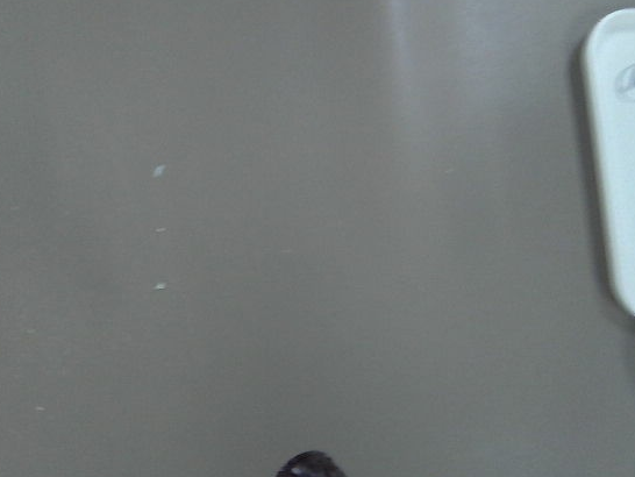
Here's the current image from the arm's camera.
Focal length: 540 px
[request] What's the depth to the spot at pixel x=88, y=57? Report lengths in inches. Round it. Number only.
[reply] 14
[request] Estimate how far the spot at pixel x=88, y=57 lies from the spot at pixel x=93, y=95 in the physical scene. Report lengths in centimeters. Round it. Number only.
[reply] 3
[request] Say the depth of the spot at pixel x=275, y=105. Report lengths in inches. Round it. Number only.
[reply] 15
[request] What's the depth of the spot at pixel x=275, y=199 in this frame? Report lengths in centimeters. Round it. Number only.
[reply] 38
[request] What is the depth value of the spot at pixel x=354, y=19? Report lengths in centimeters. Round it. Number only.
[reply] 40
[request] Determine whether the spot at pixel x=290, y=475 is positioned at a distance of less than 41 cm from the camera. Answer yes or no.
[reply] Yes
